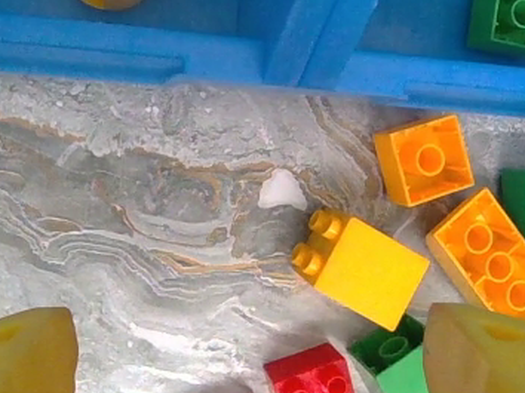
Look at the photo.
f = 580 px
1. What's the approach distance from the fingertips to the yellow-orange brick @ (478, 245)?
13.4cm.
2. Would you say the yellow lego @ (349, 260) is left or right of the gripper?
Right.
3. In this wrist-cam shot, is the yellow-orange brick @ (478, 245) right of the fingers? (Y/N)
Y.
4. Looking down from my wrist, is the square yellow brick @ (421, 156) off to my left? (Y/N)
N.
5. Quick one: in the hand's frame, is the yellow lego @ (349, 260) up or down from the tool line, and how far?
7.4cm down.
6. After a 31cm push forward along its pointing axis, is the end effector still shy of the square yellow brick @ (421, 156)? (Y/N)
N.
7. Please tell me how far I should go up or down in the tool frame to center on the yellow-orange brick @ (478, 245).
8.4cm down.
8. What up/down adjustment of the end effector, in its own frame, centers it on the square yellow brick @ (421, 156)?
4.9cm down.
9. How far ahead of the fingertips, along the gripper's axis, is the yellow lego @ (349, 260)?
11.1cm.
